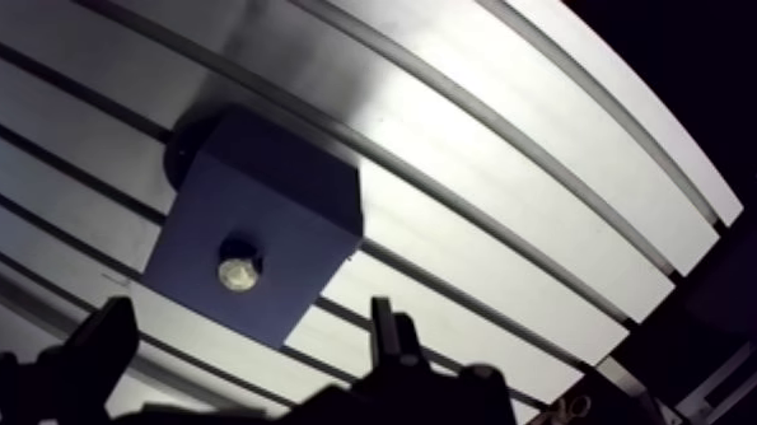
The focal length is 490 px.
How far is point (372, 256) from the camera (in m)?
0.287
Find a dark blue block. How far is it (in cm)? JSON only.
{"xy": [269, 194], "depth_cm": 18.8}
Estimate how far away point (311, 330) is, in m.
0.318
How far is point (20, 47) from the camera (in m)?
0.217
